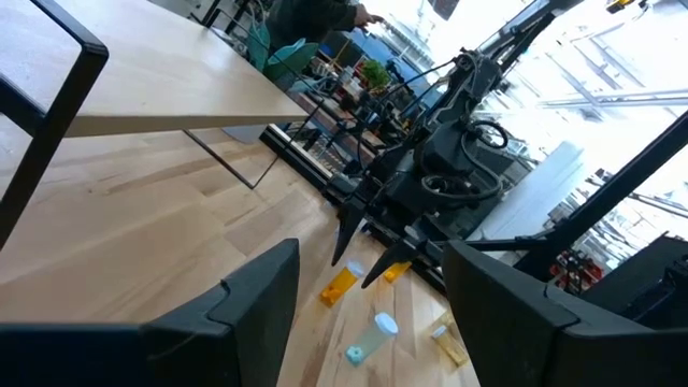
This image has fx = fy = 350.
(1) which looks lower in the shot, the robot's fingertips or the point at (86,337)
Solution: the point at (86,337)
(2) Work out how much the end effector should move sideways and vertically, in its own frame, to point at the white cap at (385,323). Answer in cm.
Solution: 3.1 to the right / 19.9 down
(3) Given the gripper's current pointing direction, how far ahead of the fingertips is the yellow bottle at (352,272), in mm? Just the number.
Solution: 279
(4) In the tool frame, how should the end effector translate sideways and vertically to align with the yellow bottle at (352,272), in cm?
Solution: 0.4 to the left / 18.2 down
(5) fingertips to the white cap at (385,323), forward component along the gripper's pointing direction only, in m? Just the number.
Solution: 0.207
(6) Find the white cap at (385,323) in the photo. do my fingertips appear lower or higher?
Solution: higher
